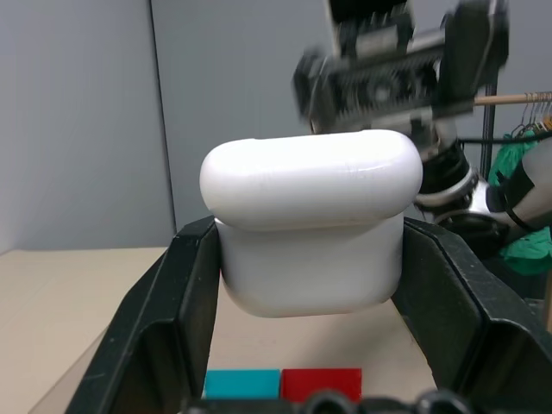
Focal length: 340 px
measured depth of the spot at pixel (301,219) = 78mm
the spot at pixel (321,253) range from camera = 87mm
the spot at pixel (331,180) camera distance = 74mm
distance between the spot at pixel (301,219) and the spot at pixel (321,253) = 14mm
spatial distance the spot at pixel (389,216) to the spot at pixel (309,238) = 20mm
